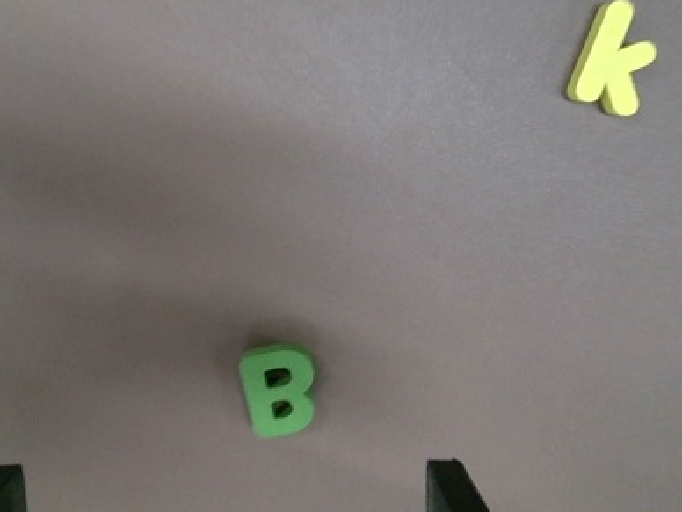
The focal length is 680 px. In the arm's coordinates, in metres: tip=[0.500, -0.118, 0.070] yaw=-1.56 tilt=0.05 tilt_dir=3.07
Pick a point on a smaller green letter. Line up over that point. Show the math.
Smaller green letter: at (278, 372)
Where the gripper would land: (240, 362)
Offset right in the picture ≈ 0.013 m
Offset up in the picture ≈ -0.006 m
Picture right, in the arm's axes = (cos(yaw), sin(yaw)) = (cos(-1.56), sin(-1.56)) = (0.011, -1.000)
Picture up, in the arm's axes = (-sin(yaw), cos(yaw)) = (1.000, 0.011)
Move = offset right × picture right + offset up × picture up = 0.013 × (0.011, -1.000) + (-0.006) × (1.000, 0.011) = (-0.006, -0.013) m
New position = tip + move = (0.500, -0.118) + (-0.006, -0.013) = (0.494, -0.131) m
Length of the move = √((-0.006)² + (-0.013)²) = 0.014 m
Already lined up (within 0.02 m)? 0.014 < 0.02, so yes
